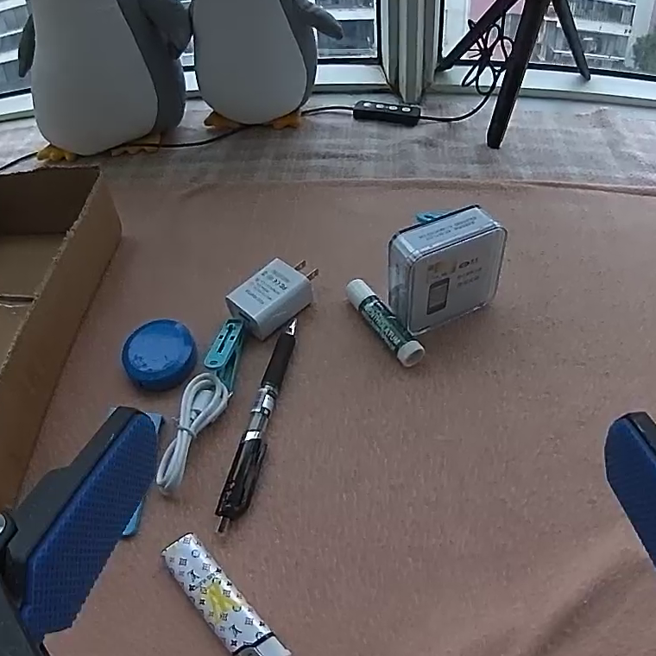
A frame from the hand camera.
[request] Would pulling the patterned lighter to the left bring it closer to the centre of the photo?
[reply] No
[request] If I crop a thin strip at a time from the left side, which of the blue round lid or the white charger stays in the picture longer?
[reply] The white charger
[request] Would the NumPy slice img[:, :img.shape[1] // 2] include the patterned lighter?
[reply] Yes
[request] If the blue round lid were shoved straight away from the white charger, which way would it slide in the camera's view, right or left?
[reply] Left
